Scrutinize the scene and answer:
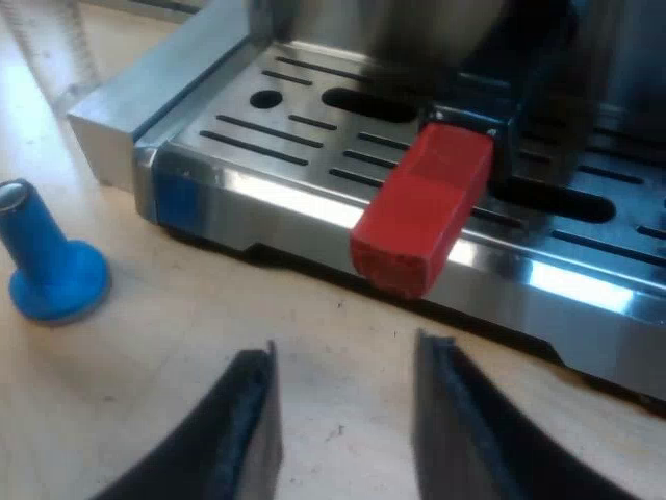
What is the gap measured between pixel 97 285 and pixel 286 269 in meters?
0.10

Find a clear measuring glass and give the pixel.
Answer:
(75, 42)

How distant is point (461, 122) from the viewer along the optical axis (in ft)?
0.64

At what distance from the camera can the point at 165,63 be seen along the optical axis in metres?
0.42

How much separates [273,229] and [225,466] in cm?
24.7

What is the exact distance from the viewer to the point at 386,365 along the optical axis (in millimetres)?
308

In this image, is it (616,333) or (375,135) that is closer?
(616,333)

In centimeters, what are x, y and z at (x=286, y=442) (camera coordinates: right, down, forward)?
(-2.5, 8.1, 28.6)

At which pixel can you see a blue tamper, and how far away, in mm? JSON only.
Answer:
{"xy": [47, 266], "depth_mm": 321}

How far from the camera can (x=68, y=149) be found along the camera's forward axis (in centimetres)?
44.9

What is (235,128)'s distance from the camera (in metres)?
0.35

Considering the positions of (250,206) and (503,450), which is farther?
(250,206)

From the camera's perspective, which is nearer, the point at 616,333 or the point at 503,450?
the point at 503,450

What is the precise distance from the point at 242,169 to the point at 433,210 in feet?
0.59

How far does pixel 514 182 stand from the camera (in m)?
0.31

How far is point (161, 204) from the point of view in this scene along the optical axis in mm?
357

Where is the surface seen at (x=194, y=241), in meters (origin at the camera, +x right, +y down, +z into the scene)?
(-0.088, -0.012, 0.377)

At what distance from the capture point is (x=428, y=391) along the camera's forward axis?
0.12 metres

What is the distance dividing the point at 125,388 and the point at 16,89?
32.1 centimetres
